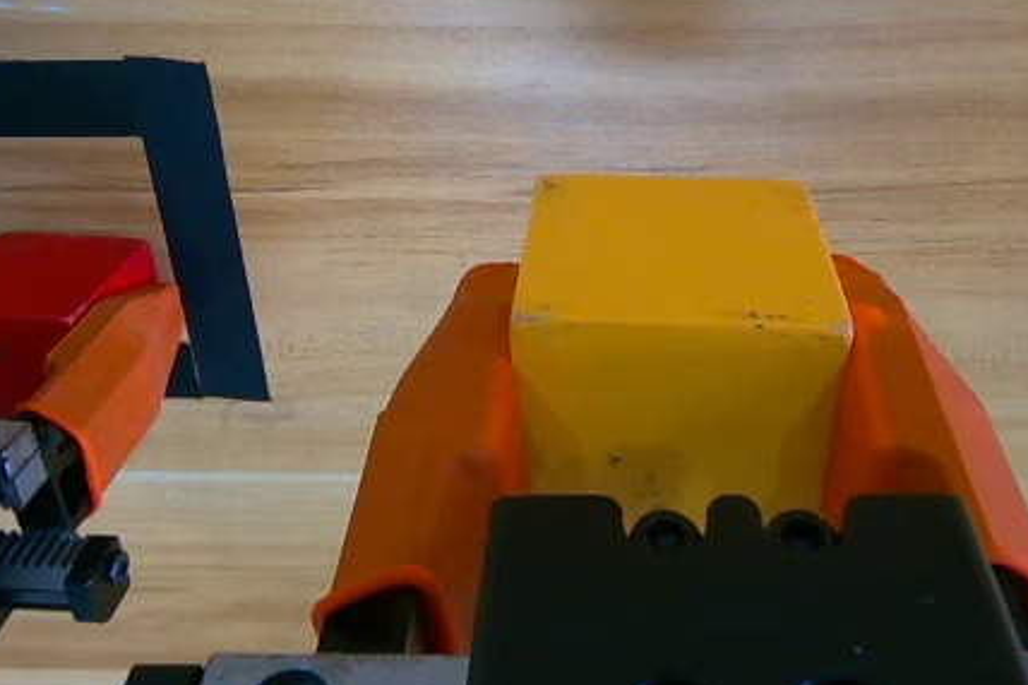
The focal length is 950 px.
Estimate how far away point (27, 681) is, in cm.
33.3
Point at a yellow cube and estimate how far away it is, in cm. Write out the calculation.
Pixel: (683, 320)
Opposite edges: (512, 349), (846, 349)
Span in pixels = 846 - 512 = 334 px
Real span: about 4.1 cm
Depth = focal length * real span / span in pixels = 950 * 4.1 / 334 = 11.7 cm
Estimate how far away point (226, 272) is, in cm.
25.5
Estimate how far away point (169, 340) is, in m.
0.240
